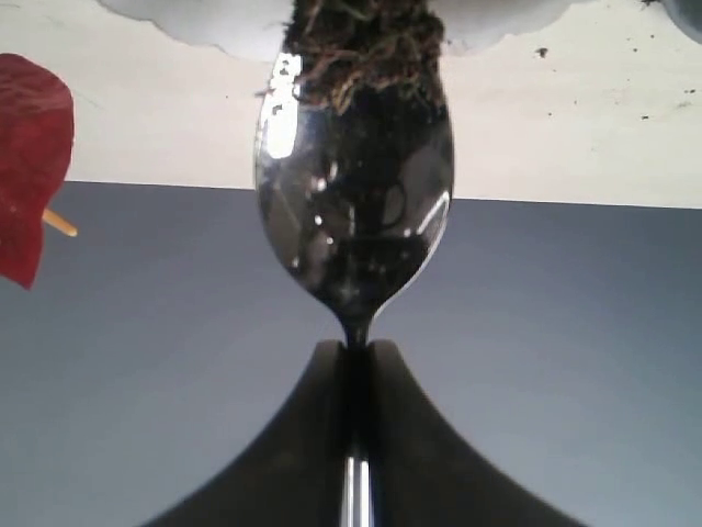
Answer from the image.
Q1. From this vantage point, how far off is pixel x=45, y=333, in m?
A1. About 0.675 m.

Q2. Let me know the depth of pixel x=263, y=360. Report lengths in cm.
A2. Pixel x=263, y=360 sits about 69.6 cm away.

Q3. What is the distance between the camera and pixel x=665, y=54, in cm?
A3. It's roughly 26.9 cm from the lens.

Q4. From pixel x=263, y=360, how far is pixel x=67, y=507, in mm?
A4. 270 mm or so.

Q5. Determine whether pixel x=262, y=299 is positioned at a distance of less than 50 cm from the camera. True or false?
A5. false

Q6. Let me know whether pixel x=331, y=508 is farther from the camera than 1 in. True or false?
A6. true

